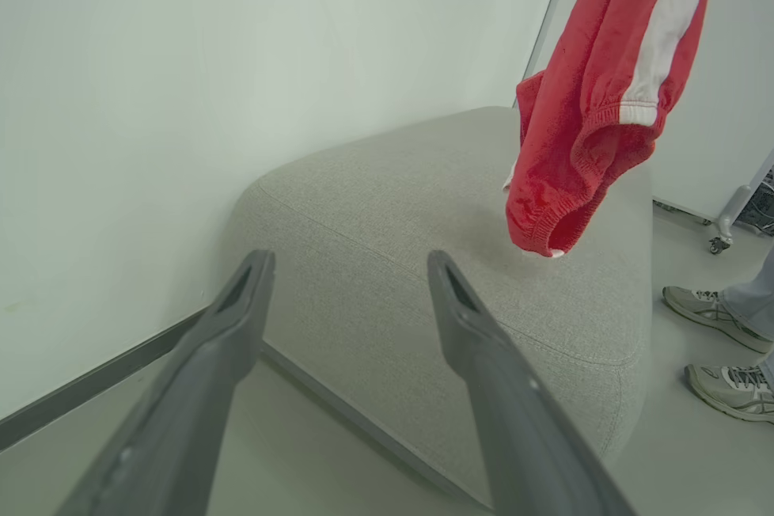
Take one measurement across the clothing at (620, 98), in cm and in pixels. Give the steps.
Real size ≈ 10.6 cm
Opposite edges: (548, 63), (664, 120)
Size in pixels = √((664 - 548)² + (120 - 63)²) = 129 px
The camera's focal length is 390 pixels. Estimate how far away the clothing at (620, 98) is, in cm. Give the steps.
Depth = focal length × real size / size in pixels = 390 × 10.6 / 129 = 32.0 cm
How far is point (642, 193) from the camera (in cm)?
83.5
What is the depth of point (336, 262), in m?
0.476
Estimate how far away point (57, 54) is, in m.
0.357
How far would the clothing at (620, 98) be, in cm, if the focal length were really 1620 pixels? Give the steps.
Depth = focal length × real size / size in pixels = 1620 × 10.6 / 129 = 133.1 cm
